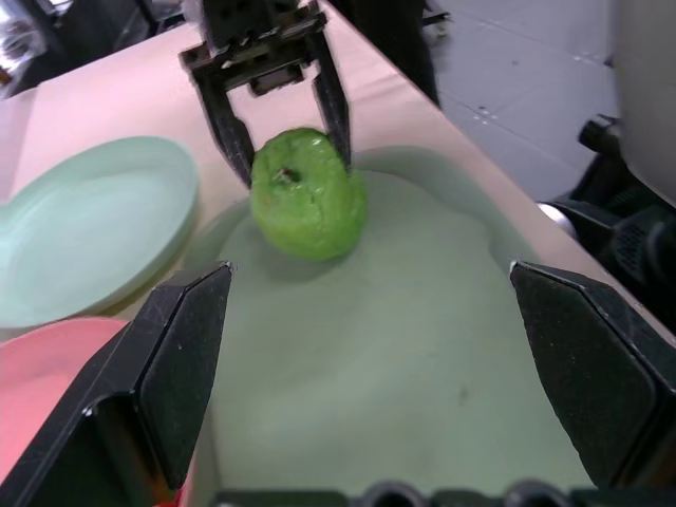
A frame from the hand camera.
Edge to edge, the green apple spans 7 cm.
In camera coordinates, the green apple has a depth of 22 cm.
